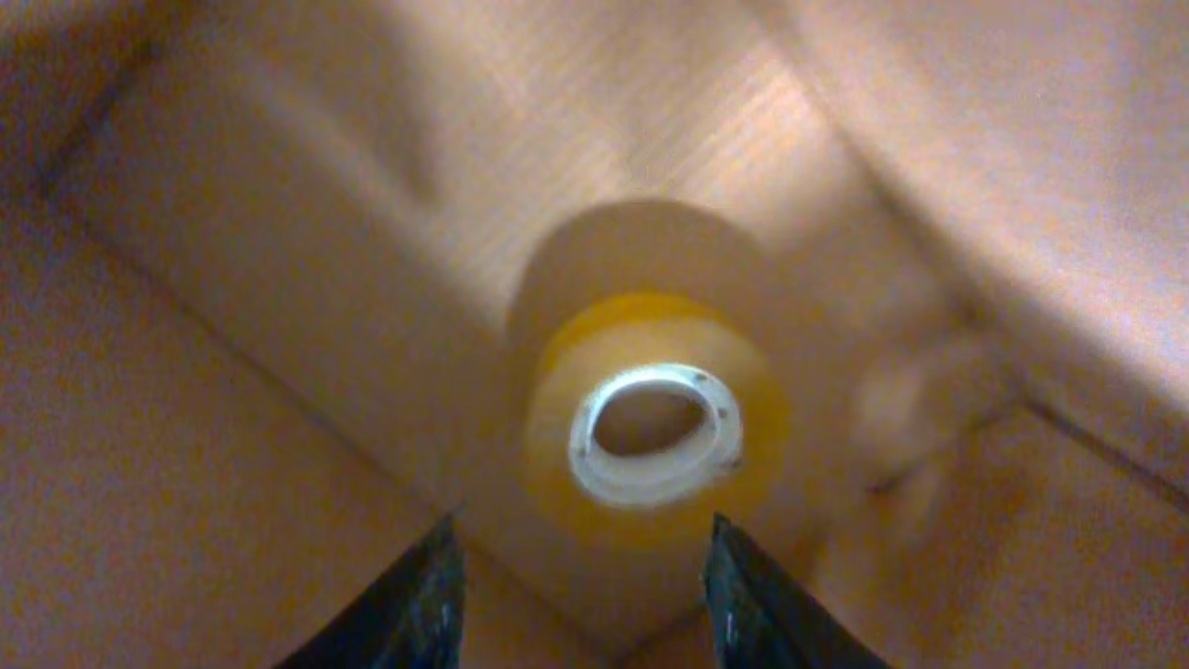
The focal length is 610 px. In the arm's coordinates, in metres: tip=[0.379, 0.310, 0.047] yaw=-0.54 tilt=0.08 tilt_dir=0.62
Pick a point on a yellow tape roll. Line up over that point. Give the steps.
Yellow tape roll: pixel (641, 506)
Spot straight below the gripper: (583, 420)
Error right in the picture ≈ 0.014 m
Error up in the picture ≈ -0.025 m
Picture right, in the arm's axes = (cos(yaw), sin(yaw)) = (cos(-0.54), sin(-0.54)) = (0.858, -0.514)
Picture up, in the arm's axes = (-sin(yaw), cos(yaw)) = (0.514, 0.858)
Move = error right · picture right + error up · picture up = 0.014 · (0.858, -0.514) + (-0.025) · (0.514, 0.858) = (-0.001, -0.029) m
Target = tip + move = (0.379, 0.310) + (-0.001, -0.029) = (0.378, 0.281) m
Distance to move = √((-0.001)² + (-0.029)²) = 0.029 m
Lined up before moving (within 0.02 m)? 0.029 ≥ 0.02, so no
